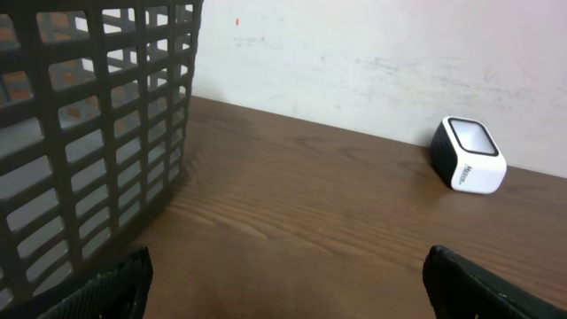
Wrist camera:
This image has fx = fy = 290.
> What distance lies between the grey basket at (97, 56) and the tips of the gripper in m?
0.153m
